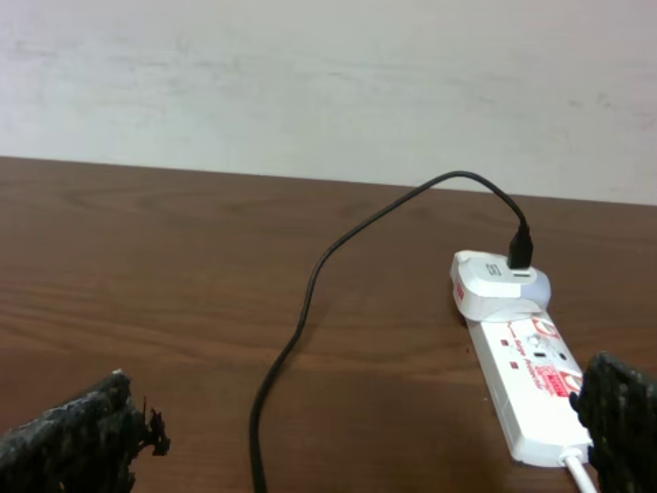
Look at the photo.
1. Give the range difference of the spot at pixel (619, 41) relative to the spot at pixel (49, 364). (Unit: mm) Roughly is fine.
194
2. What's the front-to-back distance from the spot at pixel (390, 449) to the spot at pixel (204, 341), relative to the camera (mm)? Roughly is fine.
72
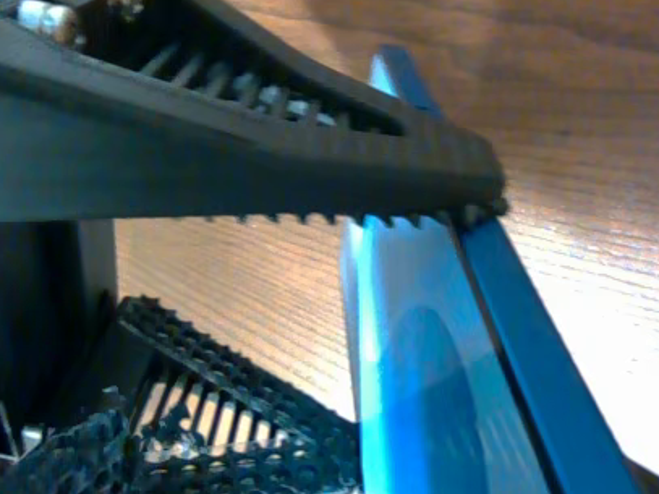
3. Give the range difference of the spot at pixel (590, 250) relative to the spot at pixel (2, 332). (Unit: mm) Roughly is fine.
107
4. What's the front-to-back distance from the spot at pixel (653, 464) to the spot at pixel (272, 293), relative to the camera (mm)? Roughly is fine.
92
